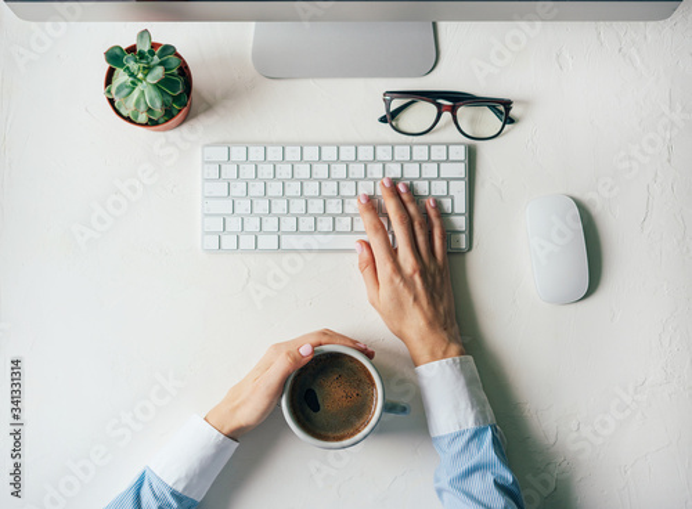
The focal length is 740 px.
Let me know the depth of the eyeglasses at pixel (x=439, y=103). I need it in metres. Around 0.771 metres.
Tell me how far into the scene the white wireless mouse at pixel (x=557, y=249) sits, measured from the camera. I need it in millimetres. Around 761 millimetres.
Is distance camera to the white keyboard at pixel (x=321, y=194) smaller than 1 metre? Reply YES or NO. YES.
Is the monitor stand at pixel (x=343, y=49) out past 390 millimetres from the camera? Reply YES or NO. YES.
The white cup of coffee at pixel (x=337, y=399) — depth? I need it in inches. Around 28.1 inches.
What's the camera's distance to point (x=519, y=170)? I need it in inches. Around 30.7 inches.
